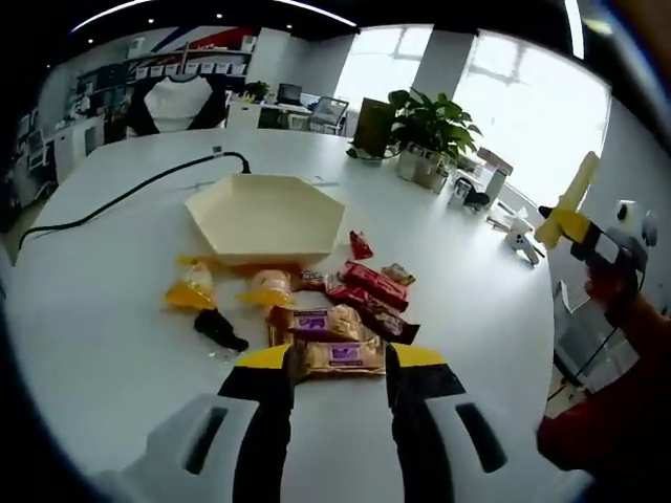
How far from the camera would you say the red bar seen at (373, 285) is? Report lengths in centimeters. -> 23.4 centimeters
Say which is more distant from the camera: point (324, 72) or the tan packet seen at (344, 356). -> Point (324, 72)
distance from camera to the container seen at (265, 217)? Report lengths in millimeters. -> 292 millimeters
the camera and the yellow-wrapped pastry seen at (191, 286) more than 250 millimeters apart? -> Nope
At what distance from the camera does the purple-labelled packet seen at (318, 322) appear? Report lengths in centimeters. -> 16.9 centimeters
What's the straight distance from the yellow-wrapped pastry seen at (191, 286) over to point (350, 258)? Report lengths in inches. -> 7.4 inches
